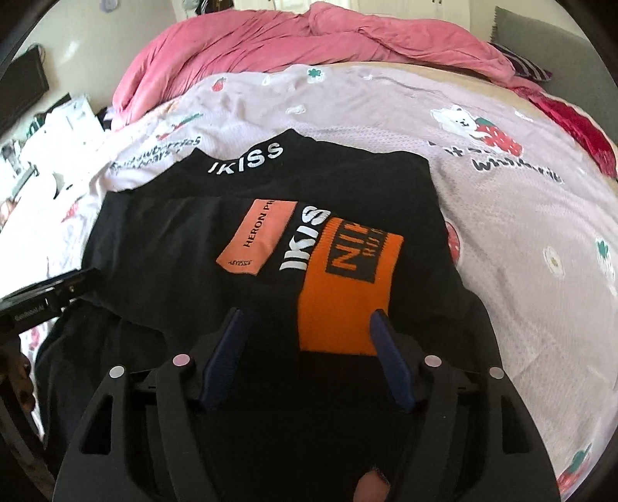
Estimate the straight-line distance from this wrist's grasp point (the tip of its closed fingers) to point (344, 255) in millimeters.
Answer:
45

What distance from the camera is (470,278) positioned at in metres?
0.14

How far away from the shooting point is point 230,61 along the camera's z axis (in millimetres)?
637

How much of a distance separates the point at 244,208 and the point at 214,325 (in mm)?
104

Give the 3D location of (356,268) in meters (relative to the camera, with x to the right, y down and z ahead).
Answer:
(0.029, 0.009, 0.140)

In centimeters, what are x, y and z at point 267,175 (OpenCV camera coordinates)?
(-4.1, -7.9, 23.0)

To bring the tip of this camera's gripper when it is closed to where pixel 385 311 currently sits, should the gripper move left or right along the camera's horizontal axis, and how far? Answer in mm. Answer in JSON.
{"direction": "right", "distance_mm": 43}

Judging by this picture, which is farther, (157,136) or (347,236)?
(157,136)

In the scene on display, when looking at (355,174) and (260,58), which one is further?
(260,58)

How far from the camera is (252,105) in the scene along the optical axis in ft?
1.22

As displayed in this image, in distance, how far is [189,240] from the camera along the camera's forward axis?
0.592ft

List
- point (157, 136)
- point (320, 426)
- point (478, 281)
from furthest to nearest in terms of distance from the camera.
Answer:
point (157, 136) → point (478, 281) → point (320, 426)

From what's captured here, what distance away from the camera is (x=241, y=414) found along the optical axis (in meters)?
0.10

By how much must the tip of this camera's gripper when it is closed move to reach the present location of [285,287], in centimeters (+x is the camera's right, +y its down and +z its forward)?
(-1.4, -1.6, 1.4)

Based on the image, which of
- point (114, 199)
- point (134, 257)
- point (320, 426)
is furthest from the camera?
point (114, 199)

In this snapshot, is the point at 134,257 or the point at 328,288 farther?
the point at 134,257

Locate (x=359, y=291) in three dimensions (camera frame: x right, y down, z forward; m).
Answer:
(0.030, 0.022, 0.133)

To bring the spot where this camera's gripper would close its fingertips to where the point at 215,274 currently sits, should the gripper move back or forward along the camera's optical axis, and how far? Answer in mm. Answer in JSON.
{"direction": "forward", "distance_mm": 28}

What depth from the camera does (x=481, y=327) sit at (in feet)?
0.36

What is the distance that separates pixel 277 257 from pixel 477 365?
0.15m

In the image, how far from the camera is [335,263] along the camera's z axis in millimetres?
145

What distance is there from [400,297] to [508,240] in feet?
0.42

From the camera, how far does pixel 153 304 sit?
152 mm

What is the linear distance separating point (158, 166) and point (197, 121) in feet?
0.45

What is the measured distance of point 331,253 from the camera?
149 mm

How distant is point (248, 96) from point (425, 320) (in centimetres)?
50.2

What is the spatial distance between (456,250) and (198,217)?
0.22 meters
